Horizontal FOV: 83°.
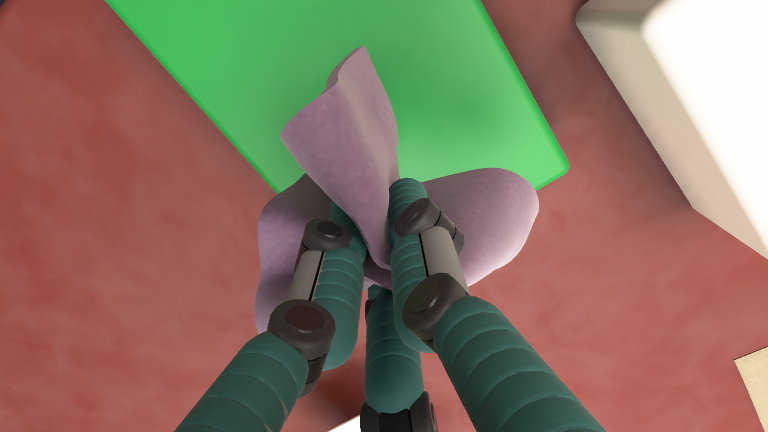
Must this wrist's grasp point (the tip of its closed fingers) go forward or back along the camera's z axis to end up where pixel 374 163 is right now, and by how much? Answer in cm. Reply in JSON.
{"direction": "back", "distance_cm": 3.3}

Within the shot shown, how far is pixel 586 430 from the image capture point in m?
0.056

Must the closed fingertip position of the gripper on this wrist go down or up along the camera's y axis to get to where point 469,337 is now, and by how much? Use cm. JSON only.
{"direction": "down", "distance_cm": 1.7}

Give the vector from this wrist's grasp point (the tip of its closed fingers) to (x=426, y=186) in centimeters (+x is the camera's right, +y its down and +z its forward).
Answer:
(2.0, -1.8, 3.2)

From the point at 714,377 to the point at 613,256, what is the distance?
18.1 cm

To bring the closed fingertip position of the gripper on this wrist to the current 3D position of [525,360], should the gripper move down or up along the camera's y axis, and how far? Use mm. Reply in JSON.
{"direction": "down", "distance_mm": 18}

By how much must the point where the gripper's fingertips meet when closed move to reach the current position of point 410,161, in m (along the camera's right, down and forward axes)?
(0.017, -0.037, 0.095)

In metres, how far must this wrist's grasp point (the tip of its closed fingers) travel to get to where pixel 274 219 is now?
0.054

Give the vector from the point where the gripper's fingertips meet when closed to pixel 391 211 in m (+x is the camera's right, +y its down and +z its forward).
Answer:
(0.003, -0.006, -0.016)

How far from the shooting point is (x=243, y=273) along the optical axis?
358mm

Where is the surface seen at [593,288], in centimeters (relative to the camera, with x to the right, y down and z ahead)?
(17.4, 6.0, 36.4)

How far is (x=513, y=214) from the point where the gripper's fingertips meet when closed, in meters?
0.060

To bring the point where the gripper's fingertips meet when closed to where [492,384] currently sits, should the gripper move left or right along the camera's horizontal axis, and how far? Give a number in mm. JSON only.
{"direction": "right", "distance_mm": 17}

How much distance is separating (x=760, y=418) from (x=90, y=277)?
63.3cm

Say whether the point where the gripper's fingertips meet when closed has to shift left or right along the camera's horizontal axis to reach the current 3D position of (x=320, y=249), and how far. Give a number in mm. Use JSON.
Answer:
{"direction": "left", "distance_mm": 18}

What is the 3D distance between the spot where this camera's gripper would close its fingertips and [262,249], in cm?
6.3

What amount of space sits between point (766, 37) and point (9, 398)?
0.631m

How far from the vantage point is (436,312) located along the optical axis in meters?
0.089

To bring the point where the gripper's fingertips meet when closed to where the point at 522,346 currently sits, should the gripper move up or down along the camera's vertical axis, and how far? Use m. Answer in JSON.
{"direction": "down", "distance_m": 0.017}

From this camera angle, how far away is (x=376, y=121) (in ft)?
0.557
